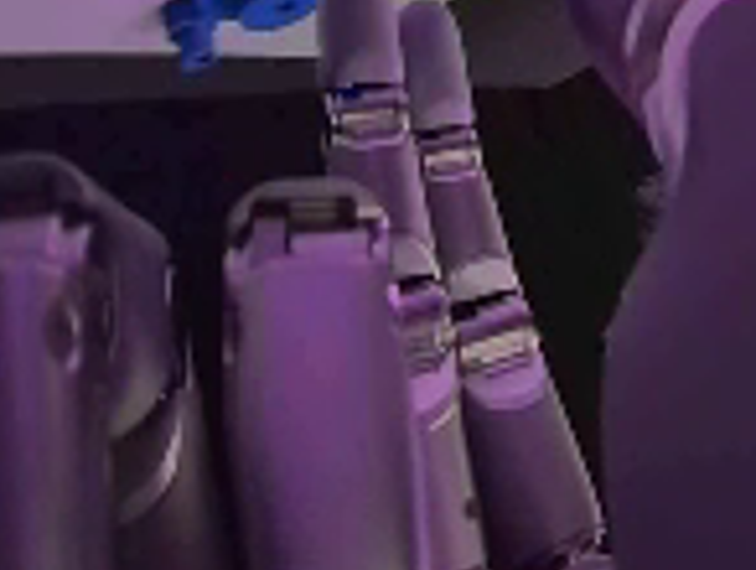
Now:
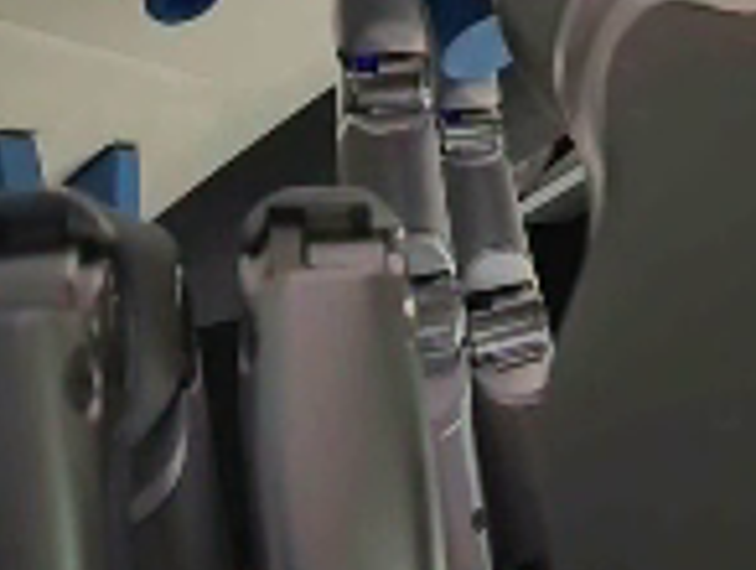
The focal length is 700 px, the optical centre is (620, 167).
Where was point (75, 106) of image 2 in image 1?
out of view
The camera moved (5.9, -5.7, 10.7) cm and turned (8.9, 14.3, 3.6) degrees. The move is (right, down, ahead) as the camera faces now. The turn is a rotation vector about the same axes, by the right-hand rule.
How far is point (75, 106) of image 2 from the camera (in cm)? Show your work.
Same point in image 1: out of view, so can't triangulate
Estimated depth ≈ 13.8 cm
